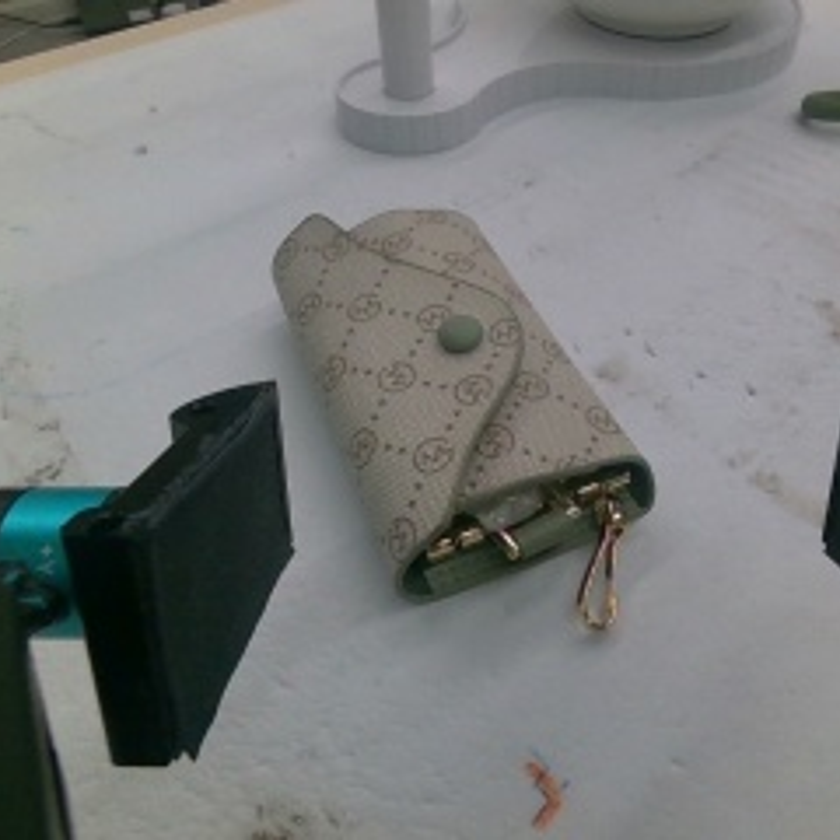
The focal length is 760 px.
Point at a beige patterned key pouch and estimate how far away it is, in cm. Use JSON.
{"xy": [502, 470], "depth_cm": 15.8}
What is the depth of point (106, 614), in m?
0.070
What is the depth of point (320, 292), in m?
0.194
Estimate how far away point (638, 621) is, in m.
0.163
